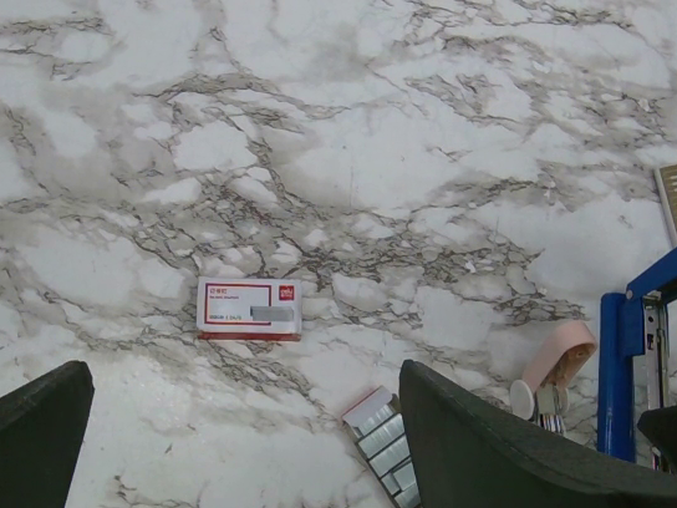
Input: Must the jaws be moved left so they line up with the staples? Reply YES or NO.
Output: NO
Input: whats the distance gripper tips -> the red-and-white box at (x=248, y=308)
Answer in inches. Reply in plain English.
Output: The distance from the fingertips to the red-and-white box is 7.9 in.
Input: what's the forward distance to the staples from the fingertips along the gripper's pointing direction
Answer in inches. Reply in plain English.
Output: Along where the gripper points, the separation between its tips and the staples is 2.9 in.
